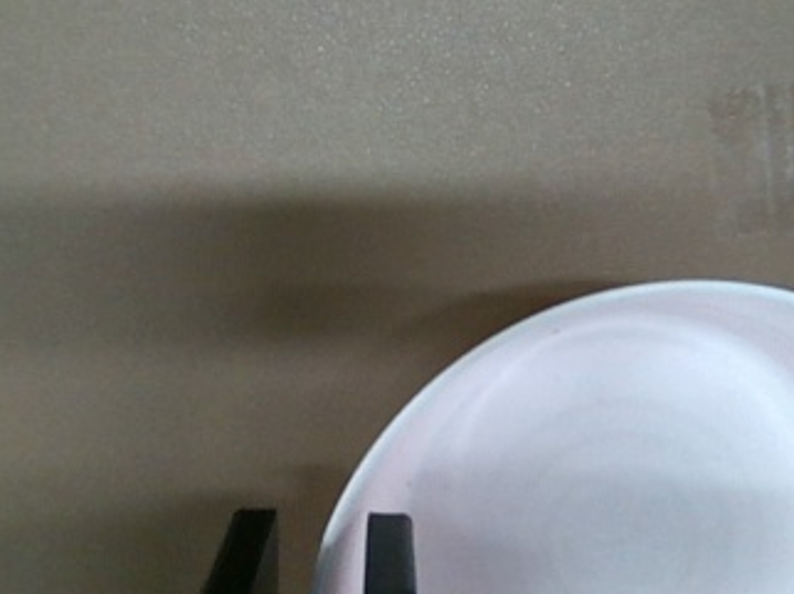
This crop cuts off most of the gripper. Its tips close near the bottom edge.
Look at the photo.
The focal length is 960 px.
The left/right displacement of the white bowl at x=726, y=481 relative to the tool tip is eight centimetres right.
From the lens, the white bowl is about eighteen centimetres away.
